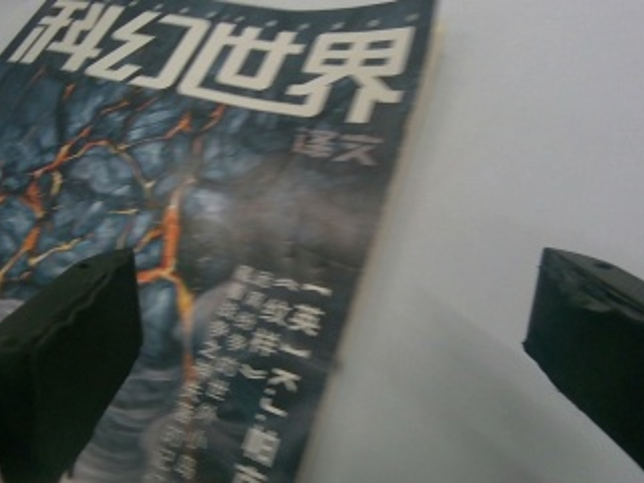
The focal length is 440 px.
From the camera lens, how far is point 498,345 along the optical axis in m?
0.12

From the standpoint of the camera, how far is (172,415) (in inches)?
4.67

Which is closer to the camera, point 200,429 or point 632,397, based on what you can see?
point 632,397

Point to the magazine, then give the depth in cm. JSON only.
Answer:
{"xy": [202, 202], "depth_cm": 15.2}

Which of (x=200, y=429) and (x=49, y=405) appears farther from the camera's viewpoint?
(x=200, y=429)

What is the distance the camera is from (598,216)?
0.458ft

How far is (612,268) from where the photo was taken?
82 millimetres

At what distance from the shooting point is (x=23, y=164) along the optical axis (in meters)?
0.17

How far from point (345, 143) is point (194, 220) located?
2.34 inches

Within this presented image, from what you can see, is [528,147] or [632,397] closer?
[632,397]

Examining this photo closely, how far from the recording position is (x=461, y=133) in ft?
0.52

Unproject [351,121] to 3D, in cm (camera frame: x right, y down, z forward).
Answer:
(1.0, -4.4, 16.1)

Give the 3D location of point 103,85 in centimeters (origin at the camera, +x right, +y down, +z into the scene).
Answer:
(-9.5, -6.8, 18.4)

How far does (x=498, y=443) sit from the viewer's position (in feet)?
0.38

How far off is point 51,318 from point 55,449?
0.02m

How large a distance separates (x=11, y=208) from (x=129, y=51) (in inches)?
3.43

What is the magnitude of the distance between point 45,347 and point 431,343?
0.10 meters

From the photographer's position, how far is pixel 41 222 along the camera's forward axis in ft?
0.51
